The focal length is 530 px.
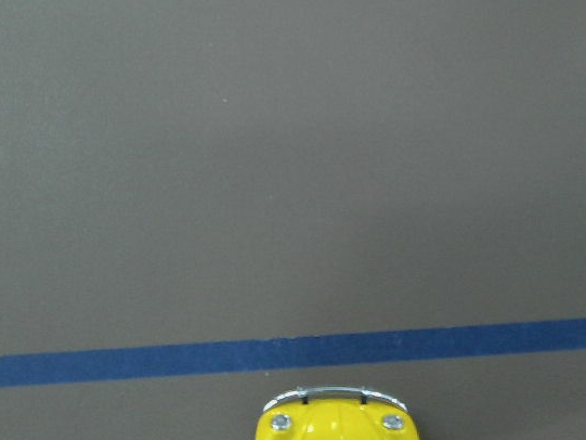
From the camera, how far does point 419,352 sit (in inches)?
6.63

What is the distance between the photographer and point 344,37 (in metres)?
0.184

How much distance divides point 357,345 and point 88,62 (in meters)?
0.134

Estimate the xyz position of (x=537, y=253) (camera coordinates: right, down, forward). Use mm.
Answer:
(82, 11, 170)

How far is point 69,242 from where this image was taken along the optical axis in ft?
0.601

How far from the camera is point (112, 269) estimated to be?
7.11 inches

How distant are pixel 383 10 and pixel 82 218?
125mm

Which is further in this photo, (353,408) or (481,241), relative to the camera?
(481,241)

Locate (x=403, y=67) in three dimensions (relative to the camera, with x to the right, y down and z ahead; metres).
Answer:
(0.038, -0.053, 0.181)

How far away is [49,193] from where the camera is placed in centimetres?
18.6

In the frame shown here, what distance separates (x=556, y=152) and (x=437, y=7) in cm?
6.6

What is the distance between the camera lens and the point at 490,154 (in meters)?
0.175

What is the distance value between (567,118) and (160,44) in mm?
143

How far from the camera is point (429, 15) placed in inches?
7.18

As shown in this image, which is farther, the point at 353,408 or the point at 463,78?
the point at 463,78

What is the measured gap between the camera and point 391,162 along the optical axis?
0.582 feet

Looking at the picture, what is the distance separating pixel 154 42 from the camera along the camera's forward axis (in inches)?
7.46

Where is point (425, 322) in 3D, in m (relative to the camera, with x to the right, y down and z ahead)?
(0.043, 0.033, 0.170)

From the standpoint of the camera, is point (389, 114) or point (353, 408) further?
point (389, 114)

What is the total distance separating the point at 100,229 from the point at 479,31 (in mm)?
146
